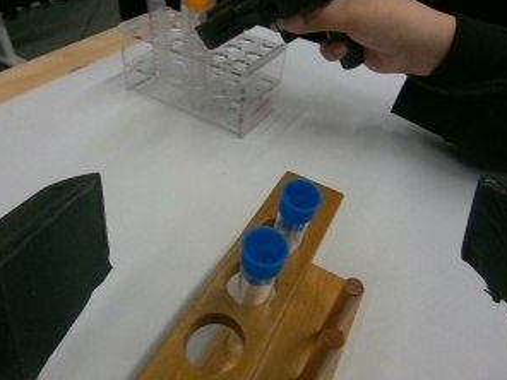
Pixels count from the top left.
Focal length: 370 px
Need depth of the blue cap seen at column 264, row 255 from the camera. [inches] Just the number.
5.0
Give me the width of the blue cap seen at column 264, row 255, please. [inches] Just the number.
0.6
